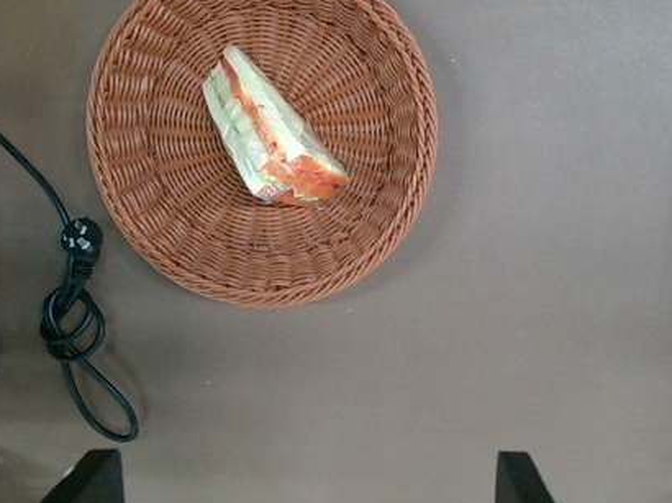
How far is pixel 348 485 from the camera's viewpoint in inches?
25.36

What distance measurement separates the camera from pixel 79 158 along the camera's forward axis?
0.597 metres

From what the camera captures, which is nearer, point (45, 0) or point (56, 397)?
point (45, 0)

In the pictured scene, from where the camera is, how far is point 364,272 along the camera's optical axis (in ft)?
1.764

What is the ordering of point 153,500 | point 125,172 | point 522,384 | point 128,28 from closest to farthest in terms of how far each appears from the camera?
point 128,28 → point 125,172 → point 522,384 → point 153,500

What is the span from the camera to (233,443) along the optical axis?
2.112ft

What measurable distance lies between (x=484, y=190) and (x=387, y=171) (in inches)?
3.65

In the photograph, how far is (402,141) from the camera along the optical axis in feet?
1.775

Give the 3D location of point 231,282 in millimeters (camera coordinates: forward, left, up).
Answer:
(559, 90, -27)

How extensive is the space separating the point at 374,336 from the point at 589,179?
9.70 inches

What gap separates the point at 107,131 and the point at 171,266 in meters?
0.124

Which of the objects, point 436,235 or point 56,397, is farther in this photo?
point 56,397

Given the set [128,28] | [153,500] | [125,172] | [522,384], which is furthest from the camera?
[153,500]

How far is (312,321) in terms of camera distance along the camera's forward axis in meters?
0.612

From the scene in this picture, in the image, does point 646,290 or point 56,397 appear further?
point 56,397

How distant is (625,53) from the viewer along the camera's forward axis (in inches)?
21.41

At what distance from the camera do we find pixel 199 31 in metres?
0.555

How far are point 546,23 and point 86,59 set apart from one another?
0.409m

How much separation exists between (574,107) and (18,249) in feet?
1.751

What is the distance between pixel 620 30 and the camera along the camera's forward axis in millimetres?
541

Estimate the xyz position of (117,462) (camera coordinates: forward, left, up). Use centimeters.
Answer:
(15.1, 5.1, -5.0)

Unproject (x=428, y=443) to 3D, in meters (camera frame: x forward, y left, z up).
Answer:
(0.629, -0.093, -0.191)

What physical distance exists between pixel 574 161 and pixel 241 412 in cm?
39.8
